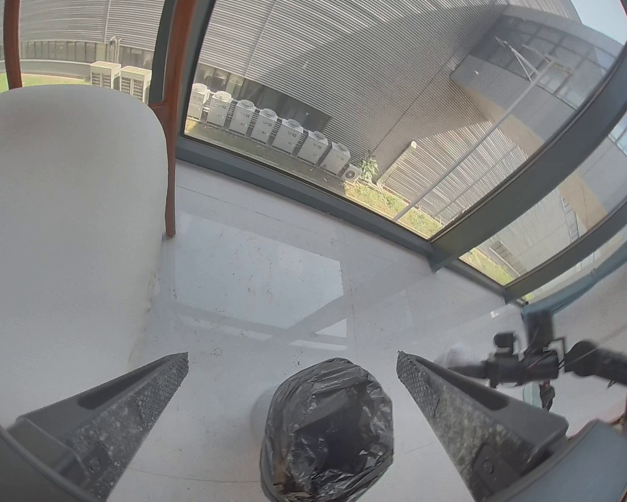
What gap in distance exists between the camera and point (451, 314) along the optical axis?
1194 mm

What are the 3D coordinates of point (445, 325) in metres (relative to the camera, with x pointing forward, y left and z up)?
(1.095, -0.722, -0.397)

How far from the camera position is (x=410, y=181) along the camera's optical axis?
36.96 inches

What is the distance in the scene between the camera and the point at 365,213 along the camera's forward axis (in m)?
1.08

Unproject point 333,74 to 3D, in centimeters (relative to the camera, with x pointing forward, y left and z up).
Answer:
(59.2, -7.9, 55.2)

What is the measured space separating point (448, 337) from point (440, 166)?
0.84 m

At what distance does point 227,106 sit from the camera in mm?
643

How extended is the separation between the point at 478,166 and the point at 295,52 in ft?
2.93

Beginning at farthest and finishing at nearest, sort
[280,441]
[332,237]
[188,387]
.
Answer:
[332,237]
[188,387]
[280,441]

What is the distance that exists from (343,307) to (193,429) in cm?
58.9

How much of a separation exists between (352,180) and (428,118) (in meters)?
0.39

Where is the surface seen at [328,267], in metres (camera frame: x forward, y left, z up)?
(0.846, -0.058, -0.062)

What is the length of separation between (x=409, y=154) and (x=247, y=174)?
25.70 inches

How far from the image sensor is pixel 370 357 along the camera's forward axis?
0.73 meters

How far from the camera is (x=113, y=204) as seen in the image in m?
0.12

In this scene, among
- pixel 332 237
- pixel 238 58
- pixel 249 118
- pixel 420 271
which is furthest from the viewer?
pixel 420 271

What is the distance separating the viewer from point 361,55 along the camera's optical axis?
54.6 cm

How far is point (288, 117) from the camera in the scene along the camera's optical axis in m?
0.70

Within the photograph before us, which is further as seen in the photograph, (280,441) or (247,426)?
(247,426)

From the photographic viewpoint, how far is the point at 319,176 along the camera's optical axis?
0.91 metres

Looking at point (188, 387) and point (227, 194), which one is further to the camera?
point (227, 194)

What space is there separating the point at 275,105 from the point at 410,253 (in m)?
1.04
